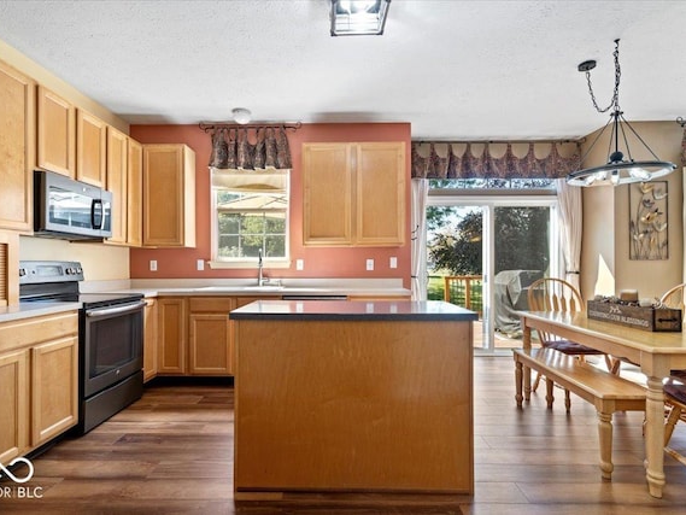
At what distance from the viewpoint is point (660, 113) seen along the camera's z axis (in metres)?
3.99

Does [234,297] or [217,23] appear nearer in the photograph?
[217,23]

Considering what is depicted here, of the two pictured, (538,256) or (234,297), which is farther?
(538,256)

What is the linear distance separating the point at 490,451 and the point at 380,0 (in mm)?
2679

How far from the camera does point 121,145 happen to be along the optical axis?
350 centimetres

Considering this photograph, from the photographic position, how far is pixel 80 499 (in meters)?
1.84

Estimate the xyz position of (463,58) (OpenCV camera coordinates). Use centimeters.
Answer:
(87, -144, 286)

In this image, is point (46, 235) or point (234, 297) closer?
point (46, 235)

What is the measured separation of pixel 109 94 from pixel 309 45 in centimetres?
199

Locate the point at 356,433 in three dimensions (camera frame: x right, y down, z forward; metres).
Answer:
(0.06, 0.83, 1.84)

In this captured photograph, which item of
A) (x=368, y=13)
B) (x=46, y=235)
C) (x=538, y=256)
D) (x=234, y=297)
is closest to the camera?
(x=368, y=13)

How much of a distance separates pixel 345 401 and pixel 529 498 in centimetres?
101

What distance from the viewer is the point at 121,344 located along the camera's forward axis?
116 inches

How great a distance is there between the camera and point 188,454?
2.29 meters

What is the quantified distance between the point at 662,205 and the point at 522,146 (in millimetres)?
1536

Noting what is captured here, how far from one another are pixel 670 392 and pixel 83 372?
136 inches

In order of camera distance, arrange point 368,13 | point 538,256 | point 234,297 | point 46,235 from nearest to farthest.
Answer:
point 368,13, point 46,235, point 234,297, point 538,256

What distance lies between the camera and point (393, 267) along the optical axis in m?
4.21

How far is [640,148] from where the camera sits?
4.19m

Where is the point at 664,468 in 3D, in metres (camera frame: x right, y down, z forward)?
(1.78, 1.17, 2.21)

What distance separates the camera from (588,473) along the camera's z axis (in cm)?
213

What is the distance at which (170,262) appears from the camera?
416cm

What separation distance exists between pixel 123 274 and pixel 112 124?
1.50 meters
